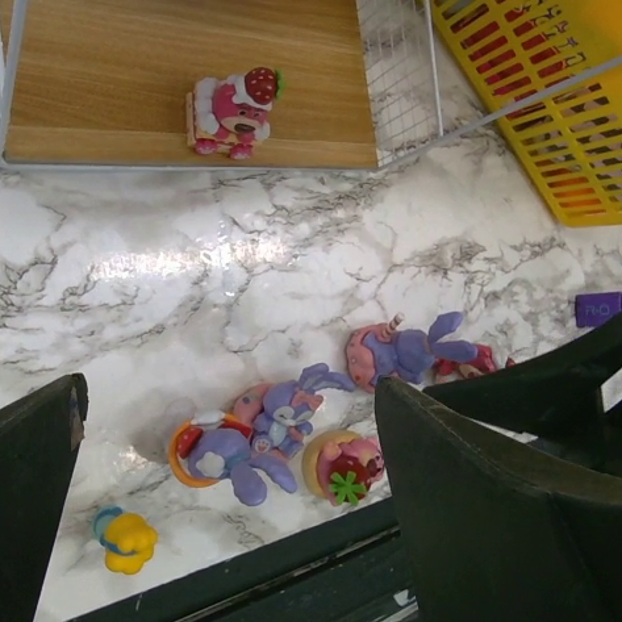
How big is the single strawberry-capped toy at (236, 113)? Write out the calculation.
Physical size ≈ 5.3 cm
Endpoints: (188, 113), (268, 113)
Size in pixels = 268 − 188 = 80 px
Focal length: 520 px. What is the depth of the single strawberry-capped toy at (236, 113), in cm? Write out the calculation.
Distance = focal length × physical size ÷ size in pixels = 520 × 5.3 ÷ 80 = 34.5 cm
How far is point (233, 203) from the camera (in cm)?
38.3
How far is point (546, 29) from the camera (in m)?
0.42
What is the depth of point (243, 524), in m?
0.38
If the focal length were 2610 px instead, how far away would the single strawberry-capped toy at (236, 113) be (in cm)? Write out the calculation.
Distance = focal length × physical size ÷ size in pixels = 2610 × 5.3 ÷ 80 = 172.9 cm
